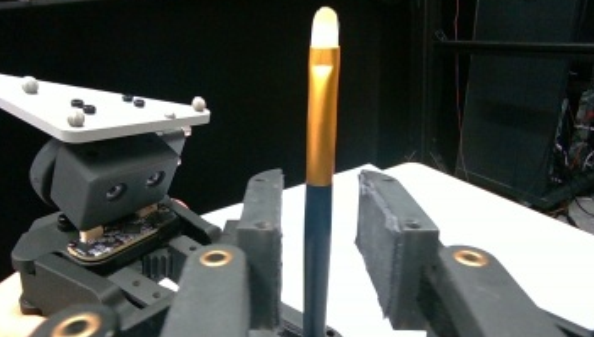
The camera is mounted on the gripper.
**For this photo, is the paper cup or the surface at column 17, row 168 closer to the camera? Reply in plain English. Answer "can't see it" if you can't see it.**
can't see it

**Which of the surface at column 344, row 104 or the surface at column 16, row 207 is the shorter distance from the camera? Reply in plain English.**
Should be the surface at column 16, row 207.

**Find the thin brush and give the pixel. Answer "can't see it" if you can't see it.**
column 320, row 136

